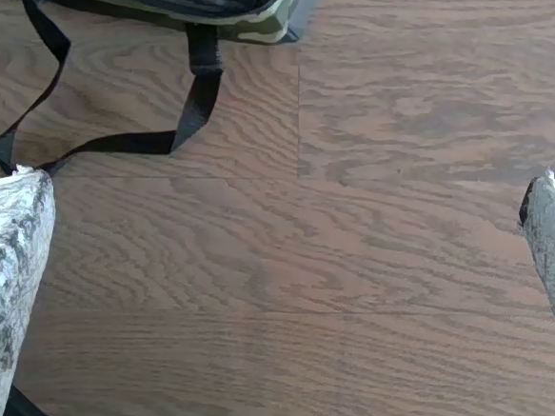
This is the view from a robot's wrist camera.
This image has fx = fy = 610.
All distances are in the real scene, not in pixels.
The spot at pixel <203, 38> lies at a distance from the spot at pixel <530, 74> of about 0.321 metres.
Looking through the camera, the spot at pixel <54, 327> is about 0.585 metres away.
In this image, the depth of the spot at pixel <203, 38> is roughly 0.481 metres.
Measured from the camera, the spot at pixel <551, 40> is 0.604 metres away.
